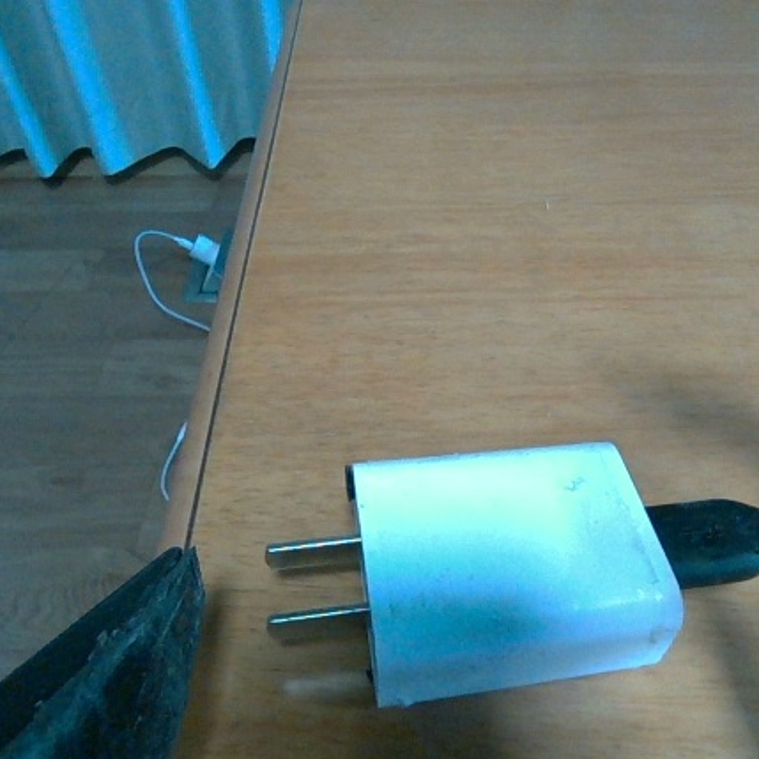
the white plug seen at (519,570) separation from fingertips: 1.0cm
